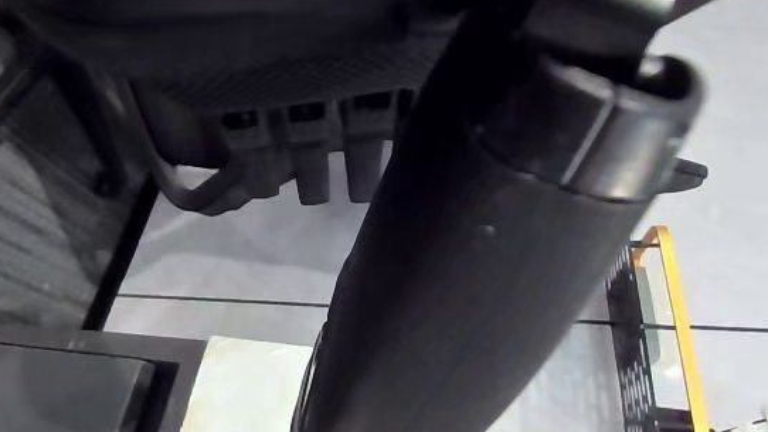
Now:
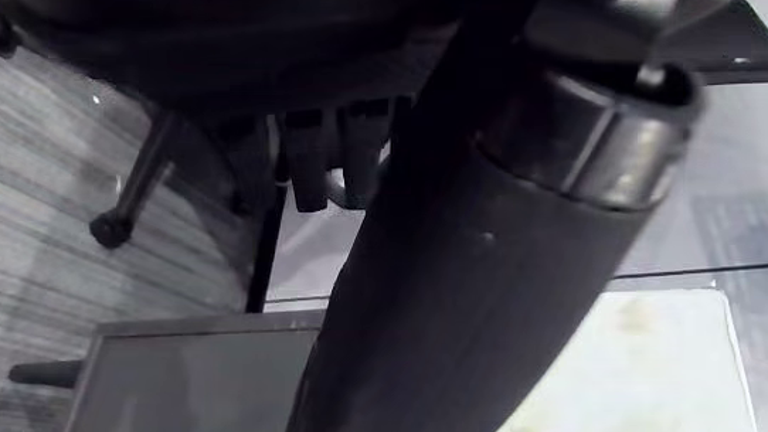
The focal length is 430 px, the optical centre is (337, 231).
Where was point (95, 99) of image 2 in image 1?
out of view
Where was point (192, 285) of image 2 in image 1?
[25, 267]
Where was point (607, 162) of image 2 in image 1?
on the gripper
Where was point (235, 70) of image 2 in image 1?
on the gripper
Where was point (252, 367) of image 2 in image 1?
[13, 389]
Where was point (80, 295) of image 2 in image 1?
out of view
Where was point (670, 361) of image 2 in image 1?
hidden
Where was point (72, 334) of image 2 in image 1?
out of view
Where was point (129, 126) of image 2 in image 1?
out of view
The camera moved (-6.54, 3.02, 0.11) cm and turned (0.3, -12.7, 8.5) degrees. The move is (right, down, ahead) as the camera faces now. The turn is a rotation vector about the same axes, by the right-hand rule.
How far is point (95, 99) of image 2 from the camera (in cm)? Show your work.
In image 1: out of view, so can't triangulate
Depth ≈ 78.8 cm
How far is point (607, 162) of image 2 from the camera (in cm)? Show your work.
In image 1: it moves with the camera, so can't triangulate
Depth ≈ 4.6 cm
